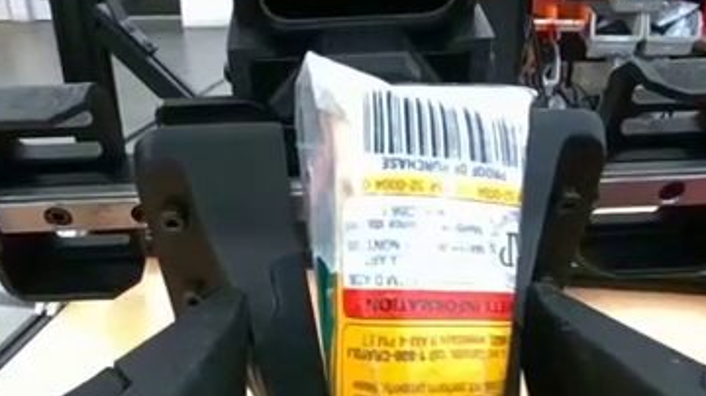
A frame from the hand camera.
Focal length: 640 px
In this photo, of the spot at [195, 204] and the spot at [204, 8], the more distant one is the spot at [204, 8].
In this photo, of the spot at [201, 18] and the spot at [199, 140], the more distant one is the spot at [201, 18].
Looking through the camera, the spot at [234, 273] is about 112 millimeters away.
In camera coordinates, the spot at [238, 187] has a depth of 118 millimeters.
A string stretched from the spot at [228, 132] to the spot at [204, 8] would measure 5160 millimeters.
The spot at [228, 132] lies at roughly 121 millimeters from the camera.
